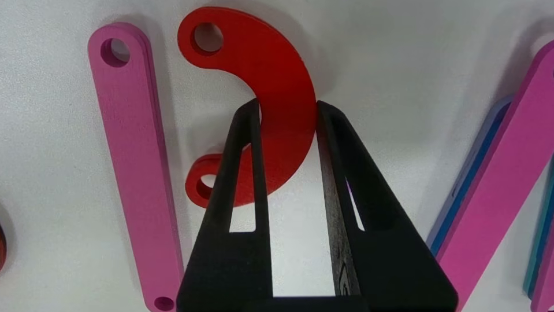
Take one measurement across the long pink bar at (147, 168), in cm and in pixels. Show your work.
Physical size ≈ 2.0 cm
Opposite edges: (115, 174), (167, 165)
Apparent size = √((167 − 115)² + (174 − 165)²) = 53 px
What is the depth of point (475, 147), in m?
0.136
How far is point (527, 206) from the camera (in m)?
0.148
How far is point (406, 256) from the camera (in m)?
0.073
